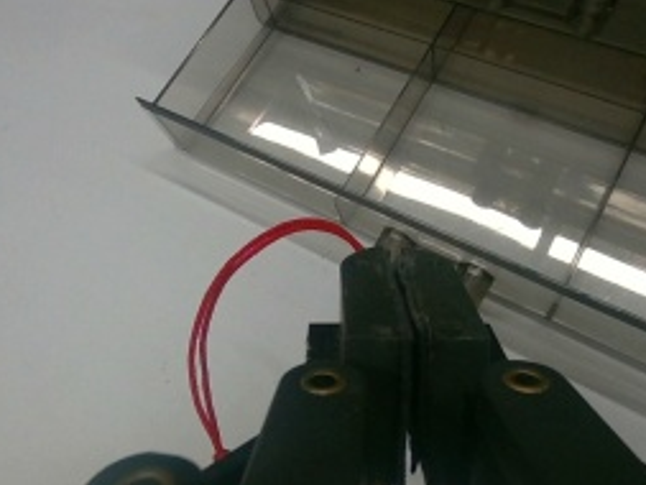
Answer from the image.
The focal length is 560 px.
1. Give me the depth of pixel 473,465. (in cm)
Depth: 7.2 cm.
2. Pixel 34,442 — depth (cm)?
I'd estimate 17.9 cm.
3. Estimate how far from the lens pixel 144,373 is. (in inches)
Close to 7.1 in.
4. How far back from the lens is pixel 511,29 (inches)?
Its depth is about 6.5 in.
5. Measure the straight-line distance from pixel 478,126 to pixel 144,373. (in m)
Around 0.141 m, point to point.
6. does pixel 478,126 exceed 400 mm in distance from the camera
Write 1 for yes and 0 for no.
0
